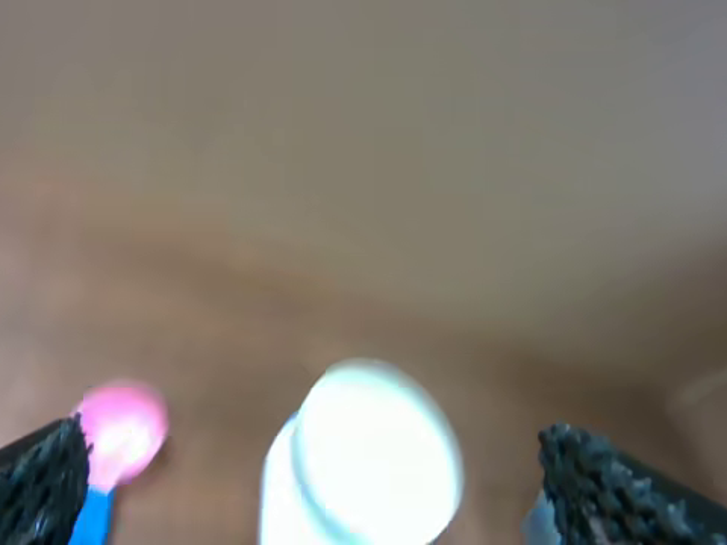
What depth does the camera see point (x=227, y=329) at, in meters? Point (x=227, y=329) sits about 0.562 meters away.
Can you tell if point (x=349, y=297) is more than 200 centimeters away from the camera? No.
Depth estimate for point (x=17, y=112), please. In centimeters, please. The camera is 53.9 centimeters from point (x=17, y=112).
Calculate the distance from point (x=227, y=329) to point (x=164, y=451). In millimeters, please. Straight line: 163 millimeters.
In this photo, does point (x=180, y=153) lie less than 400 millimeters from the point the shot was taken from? No.
